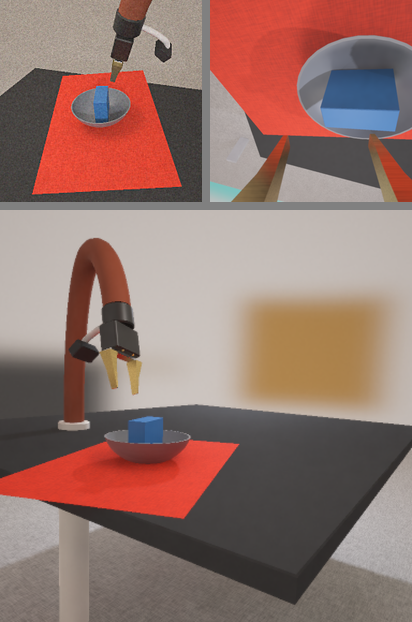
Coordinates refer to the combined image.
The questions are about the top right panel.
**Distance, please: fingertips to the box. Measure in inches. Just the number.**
3.0

